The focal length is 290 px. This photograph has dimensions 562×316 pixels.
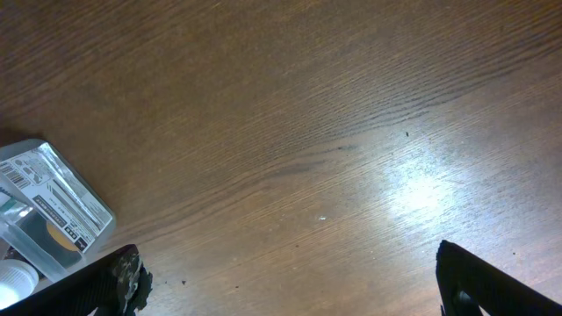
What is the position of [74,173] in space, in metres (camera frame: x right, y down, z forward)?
(-0.194, 0.016, 0.268)

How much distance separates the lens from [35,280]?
19.7 cm

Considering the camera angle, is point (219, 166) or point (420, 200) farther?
point (420, 200)

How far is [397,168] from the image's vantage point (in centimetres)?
29.6

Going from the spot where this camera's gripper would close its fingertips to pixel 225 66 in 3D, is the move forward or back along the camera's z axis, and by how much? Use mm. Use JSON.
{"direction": "forward", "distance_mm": 156}

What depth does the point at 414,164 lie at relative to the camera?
29.6 cm

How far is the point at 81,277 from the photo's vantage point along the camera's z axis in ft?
0.23

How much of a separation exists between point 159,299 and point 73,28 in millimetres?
298

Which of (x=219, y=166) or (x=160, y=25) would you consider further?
(x=219, y=166)

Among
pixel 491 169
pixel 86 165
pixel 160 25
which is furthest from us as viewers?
pixel 491 169

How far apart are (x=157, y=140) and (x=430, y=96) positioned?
0.867ft

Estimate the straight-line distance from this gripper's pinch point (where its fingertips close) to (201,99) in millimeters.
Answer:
199

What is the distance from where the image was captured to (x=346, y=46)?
0.824ft

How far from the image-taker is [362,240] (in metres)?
0.33

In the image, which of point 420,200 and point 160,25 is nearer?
point 160,25

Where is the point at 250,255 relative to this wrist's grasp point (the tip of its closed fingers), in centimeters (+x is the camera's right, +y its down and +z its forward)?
(-3.1, 7.8, 22.9)

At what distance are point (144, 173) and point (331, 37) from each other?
21.9cm

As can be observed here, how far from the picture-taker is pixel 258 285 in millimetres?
340

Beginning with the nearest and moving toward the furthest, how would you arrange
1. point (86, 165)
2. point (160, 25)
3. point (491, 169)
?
point (160, 25) < point (86, 165) < point (491, 169)

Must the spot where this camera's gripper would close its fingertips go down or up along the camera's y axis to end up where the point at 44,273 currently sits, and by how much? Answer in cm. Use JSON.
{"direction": "down", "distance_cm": 4.7}

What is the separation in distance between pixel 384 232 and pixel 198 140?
22.7 centimetres

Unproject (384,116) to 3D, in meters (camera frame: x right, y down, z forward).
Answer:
(0.102, -0.039, 0.275)

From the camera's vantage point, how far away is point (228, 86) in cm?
25.7

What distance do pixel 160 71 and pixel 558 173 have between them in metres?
0.43

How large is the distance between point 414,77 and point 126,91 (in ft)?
0.86

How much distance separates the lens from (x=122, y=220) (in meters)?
0.30

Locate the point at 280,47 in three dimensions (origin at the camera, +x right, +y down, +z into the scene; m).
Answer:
(0.002, -0.095, 0.248)
